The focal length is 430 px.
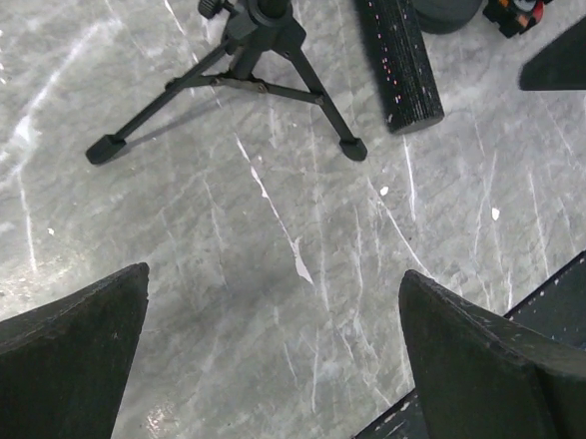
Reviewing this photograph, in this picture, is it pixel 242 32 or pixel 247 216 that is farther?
pixel 247 216

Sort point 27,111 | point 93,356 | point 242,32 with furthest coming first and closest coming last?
1. point 27,111
2. point 242,32
3. point 93,356

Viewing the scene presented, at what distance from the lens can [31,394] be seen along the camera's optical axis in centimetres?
8.2

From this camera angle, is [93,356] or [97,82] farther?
[97,82]

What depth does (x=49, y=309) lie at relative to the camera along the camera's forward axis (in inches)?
3.92

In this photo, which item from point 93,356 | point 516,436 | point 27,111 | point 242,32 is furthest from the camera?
point 27,111

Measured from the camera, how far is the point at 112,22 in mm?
271

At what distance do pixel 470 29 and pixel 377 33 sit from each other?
0.123m

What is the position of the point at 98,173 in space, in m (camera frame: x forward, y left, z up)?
(0.254, 0.115, 0.027)

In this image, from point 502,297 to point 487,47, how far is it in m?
0.220

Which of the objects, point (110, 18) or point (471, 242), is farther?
point (471, 242)

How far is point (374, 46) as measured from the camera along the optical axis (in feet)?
1.039

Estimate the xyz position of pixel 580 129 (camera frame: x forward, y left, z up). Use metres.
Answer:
(0.410, -0.275, 0.086)

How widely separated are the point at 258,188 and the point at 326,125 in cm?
7.2

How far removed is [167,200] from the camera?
10.44 inches

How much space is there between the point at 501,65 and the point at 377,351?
277mm

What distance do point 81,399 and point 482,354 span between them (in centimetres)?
9.1

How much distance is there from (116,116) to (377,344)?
22.8 cm

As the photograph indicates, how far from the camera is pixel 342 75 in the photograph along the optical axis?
32.5 centimetres

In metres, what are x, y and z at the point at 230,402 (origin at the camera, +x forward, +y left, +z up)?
(0.259, 0.038, -0.111)

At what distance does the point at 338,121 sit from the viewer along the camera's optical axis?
0.916 feet

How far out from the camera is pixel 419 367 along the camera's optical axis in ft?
0.409

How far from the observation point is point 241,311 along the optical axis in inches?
10.64
